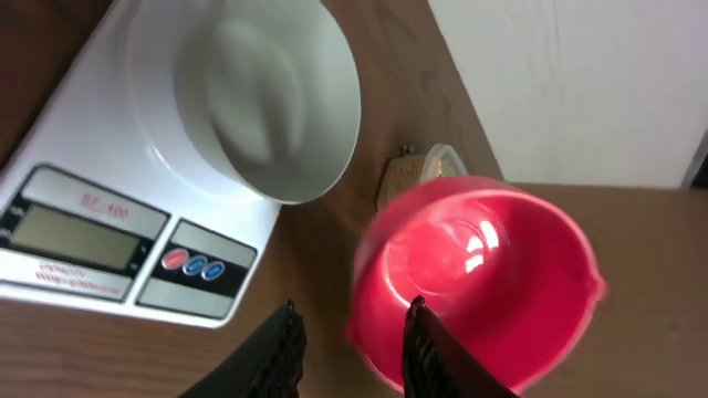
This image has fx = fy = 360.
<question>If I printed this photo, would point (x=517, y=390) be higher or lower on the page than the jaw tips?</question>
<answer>Lower</answer>
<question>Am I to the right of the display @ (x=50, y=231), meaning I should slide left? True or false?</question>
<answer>True</answer>
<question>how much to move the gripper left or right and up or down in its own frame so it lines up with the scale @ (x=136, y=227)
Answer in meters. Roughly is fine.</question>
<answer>Left by 0.12 meters and down by 0.03 meters</answer>
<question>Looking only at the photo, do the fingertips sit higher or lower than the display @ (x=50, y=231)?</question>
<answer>Lower</answer>
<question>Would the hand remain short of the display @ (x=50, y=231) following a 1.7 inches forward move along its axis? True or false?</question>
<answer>True</answer>
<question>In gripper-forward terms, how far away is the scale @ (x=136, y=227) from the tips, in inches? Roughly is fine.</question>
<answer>About 4 inches</answer>
